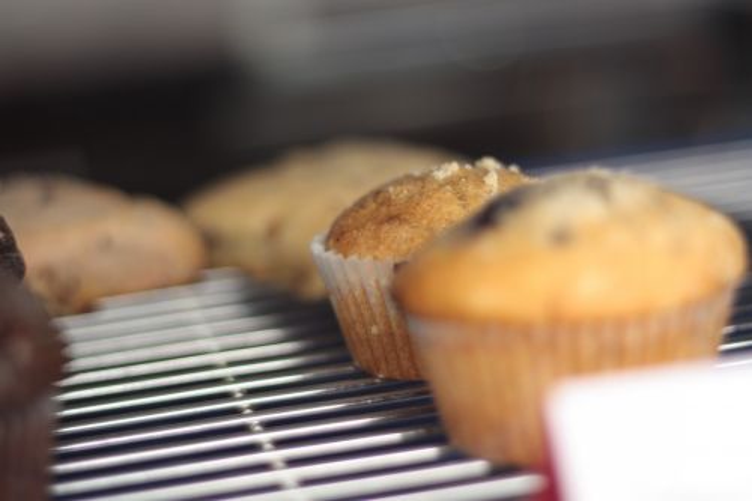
Estimate the camera's range to the spot at <642, 245>. No need to be exact. Say it as you would aloud. thirty-eight centimetres
Is the distance from the camera to the spot at <450, 412> smaller than the distance from the camera to the spot at <277, 303>? Reply YES or NO. YES
Find the distance between the muffin located at <563, 300> and the camera. No need to be exact. Say it as you would aloud. thirty-seven centimetres
How far does the white paper muffin liner located at <537, 360> lie from the point of view of this shot? No need to be exact. Say it as you would aloud. thirty-nine centimetres
From this vantage point, how far off is the spot at <716, 270>? No need to be exact. Say it as you would aloud. thirty-nine centimetres
Please compute the straight-line distance between the spot at <450, 412> and the muffin located at <563, 300>. No need to be exact. Say it as you would aloud. five centimetres
